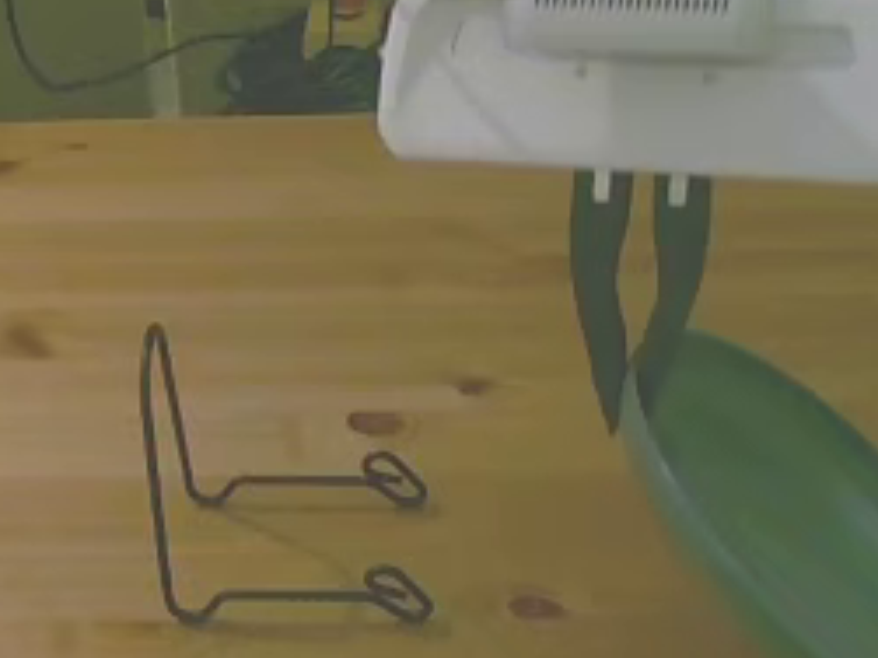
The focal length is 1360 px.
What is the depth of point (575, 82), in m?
0.495
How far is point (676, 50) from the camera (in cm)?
48.5
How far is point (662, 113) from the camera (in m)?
0.486
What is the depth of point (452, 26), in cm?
51.1
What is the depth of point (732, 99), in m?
0.478
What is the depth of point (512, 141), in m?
0.504
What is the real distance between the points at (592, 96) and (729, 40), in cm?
5.1
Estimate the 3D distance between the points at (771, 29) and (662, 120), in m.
0.048
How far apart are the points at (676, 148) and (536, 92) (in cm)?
5.4
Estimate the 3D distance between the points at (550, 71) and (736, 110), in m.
0.067
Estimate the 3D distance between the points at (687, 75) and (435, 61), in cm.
9.2
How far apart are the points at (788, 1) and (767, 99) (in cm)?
3.4
